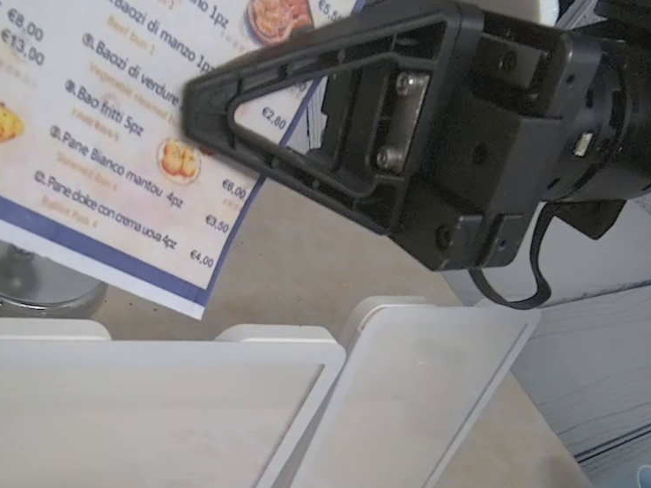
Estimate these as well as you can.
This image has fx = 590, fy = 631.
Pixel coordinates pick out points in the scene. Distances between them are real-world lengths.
Please give distance of the spot at (x=84, y=93) from the spot at (x=270, y=390).
=> The distance is about 13.6cm.
Please tell me whether the spot at (x=84, y=93) or the spot at (x=543, y=176) is farther from the camera.
=> It would be the spot at (x=543, y=176).
How far is the spot at (x=366, y=139) from where the picture was taken?
=> 20.0cm, roughly.
Of the spot at (x=23, y=54) and the spot at (x=526, y=72), which has the smaller depth?
=> Looks like the spot at (x=23, y=54).
the depth at the spot at (x=229, y=41)?
=> Around 17.8cm.
